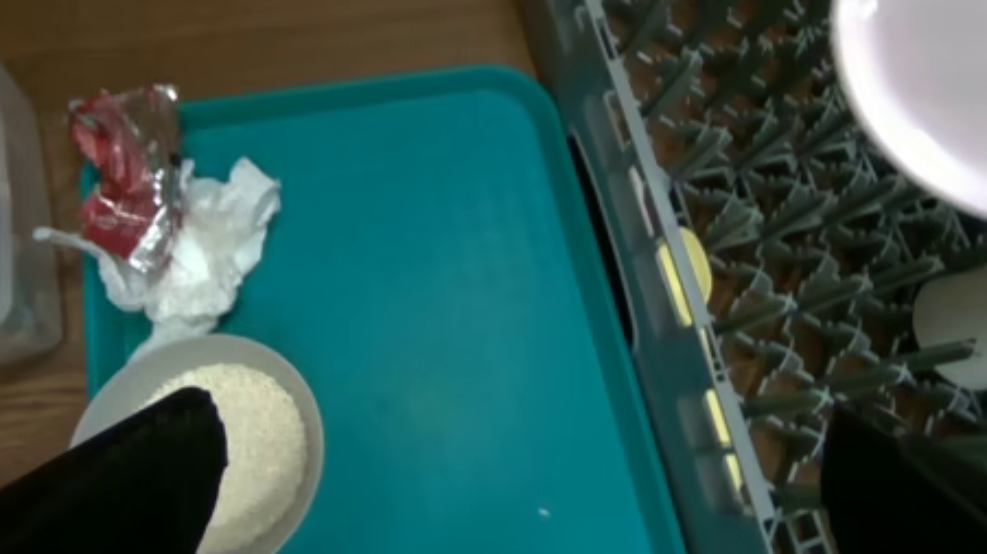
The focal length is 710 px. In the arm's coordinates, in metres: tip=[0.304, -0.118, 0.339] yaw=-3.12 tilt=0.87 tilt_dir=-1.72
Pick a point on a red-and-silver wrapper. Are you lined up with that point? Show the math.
Red-and-silver wrapper: pixel (125, 136)
Spot straight below the gripper: (399, 463)
Error right in the image ~ -0.166 m
Error up in the image ~ 0.167 m
Image right, in the arm's axes = (cos(yaw), sin(yaw)) = (cos(-3.12), sin(-3.12)) = (-1.000, -0.022)
Image up, in the arm's axes = (-sin(yaw), cos(yaw)) = (0.022, -1.000)
Move = error right * image right + error up * image up = -0.166 * (-1.000, -0.022) + 0.167 * (0.022, -1.000) = (0.170, -0.163) m
New position = tip + move = (0.304, -0.118) + (0.170, -0.163) = (0.474, -0.281) m
Length of the move = sqrt(0.170**2 + (-0.163)**2) = 0.236 m
Lined up (within 0.02 m)? 0.236 >= 0.02, so no
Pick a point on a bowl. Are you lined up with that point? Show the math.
Bowl: pixel (219, 349)
Spot straight below the gripper: (399, 463)
Error right in the image ~ -0.101 m
Error up in the image ~ 0.055 m
Image right, in the arm's axes = (cos(yaw), sin(yaw)) = (cos(-3.12), sin(-3.12)) = (-1.000, -0.022)
Image up, in the arm's axes = (-sin(yaw), cos(yaw)) = (0.022, -1.000)
Move = error right * image right + error up * image up = -0.101 * (-1.000, -0.022) + 0.055 * (0.022, -1.000) = (0.102, -0.053) m
New position = tip + move = (0.304, -0.118) + (0.102, -0.053) = (0.406, -0.171) m
Length of the move = sqrt(0.102**2 + (-0.053)**2) = 0.115 m
Lined up (within 0.02 m)? 0.115 >= 0.02, so no
